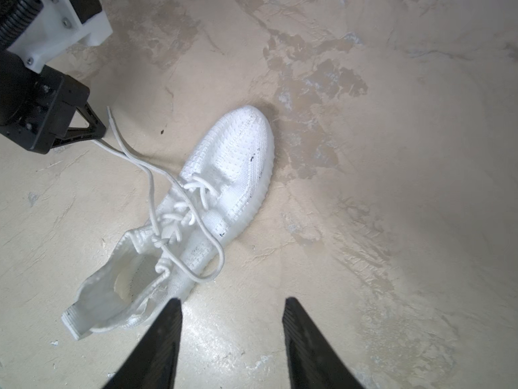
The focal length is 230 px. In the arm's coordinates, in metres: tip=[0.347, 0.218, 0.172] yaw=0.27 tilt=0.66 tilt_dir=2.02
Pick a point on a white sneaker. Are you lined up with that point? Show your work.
White sneaker: at (170, 241)
Going straight down, the gripper lands at: (249, 261)
Gap right in the image ~ -0.065 m
Gap up in the image ~ 0.023 m
Image right, in the arm's axes = (cos(yaw), sin(yaw)) = (cos(0.27), sin(0.27)) = (0.964, 0.267)
Image up, in the arm's axes = (-sin(yaw), cos(yaw)) = (-0.267, 0.964)
Move = gap right * image right + gap up * image up = -0.065 * (0.964, 0.267) + 0.023 * (-0.267, 0.964) = (-0.069, 0.005) m
Target = tip + move = (0.347, 0.218) + (-0.069, 0.005) = (0.278, 0.223) m
Length of the move = sqrt((-0.069)**2 + 0.005**2) = 0.069 m
Lined up (within 0.02 m)? 0.069 >= 0.02, so no
